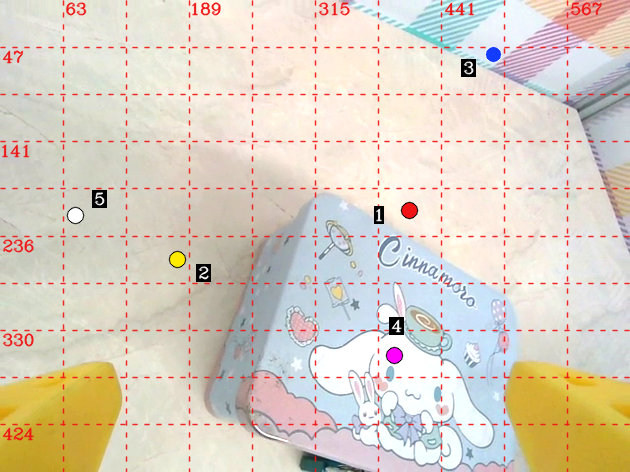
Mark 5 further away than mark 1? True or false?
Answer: False
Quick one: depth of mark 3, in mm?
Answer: The range from the camera to mark 3 is 553 mm.
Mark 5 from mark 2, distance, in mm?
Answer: The Euclidean distance from mark 5 to mark 2 measures 62 mm.
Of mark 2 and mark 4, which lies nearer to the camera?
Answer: Of mark 2 and mark 4, the lower depth value goes to mark 4.
